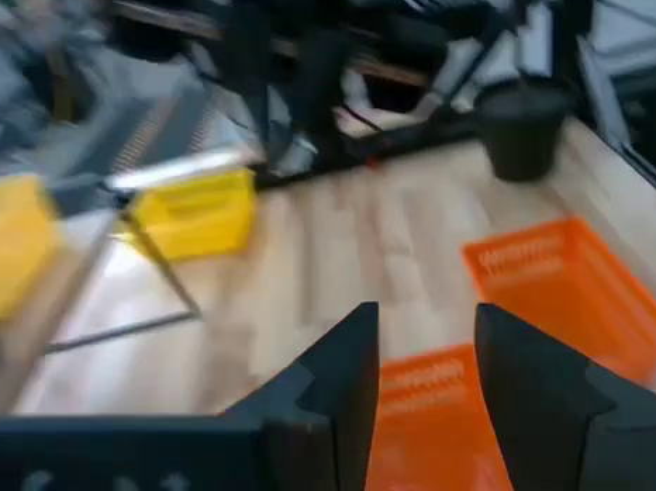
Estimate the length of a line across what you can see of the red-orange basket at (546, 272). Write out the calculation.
Actual size ~ 18.7 cm
Edge pixels: (508, 234), (648, 379)
Size in pixels = sqrt((648 - 508)**2 + (379 - 234)**2) = 202 px
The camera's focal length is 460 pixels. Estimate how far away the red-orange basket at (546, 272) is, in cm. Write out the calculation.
Depth = focal length * actual size / size in pixels = 460 * 18.7 / 202 = 42.6 cm
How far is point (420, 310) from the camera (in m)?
0.47
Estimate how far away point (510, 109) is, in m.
0.55
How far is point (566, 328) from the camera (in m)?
0.41
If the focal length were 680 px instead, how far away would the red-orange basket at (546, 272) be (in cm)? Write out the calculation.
Depth = focal length * actual size / size in pixels = 680 * 18.7 / 202 = 63.0 cm
